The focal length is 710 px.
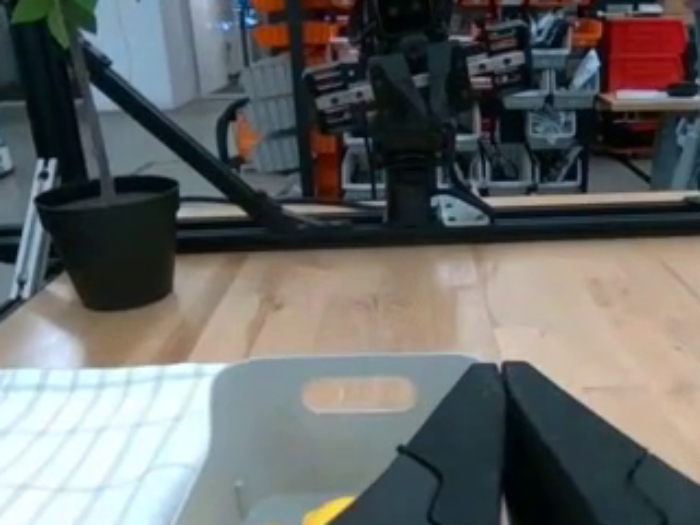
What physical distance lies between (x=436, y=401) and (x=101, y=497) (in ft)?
0.564

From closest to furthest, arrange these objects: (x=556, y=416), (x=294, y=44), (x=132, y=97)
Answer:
1. (x=556, y=416)
2. (x=132, y=97)
3. (x=294, y=44)

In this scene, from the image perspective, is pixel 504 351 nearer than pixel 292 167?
Yes

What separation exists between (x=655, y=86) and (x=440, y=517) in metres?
2.384

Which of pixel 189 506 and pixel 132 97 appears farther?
pixel 132 97

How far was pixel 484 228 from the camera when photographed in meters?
0.719

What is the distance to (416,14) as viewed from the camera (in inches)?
21.86

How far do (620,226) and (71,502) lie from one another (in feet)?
1.868

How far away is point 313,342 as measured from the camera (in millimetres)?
530

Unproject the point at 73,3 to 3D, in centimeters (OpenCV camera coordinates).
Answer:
(-19.0, -18.0, 51.1)

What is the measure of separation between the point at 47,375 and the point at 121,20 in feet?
14.461

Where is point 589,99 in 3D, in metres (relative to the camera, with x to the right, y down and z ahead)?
(0.711, -0.483, 2.027)

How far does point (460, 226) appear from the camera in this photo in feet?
2.369

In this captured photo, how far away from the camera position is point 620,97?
2.032 meters

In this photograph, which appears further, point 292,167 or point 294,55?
point 292,167

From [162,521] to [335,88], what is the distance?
376mm

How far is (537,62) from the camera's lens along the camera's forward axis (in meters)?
2.066

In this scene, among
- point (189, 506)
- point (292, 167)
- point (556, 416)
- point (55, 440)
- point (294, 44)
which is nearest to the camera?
point (556, 416)

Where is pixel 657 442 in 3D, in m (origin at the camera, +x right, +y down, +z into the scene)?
(0.174, 0.102, 0.382)

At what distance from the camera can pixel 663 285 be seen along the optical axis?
0.590 meters

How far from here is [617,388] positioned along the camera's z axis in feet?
1.443

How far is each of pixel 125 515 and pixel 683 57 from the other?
7.444ft

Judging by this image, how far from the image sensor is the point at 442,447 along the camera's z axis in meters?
0.073
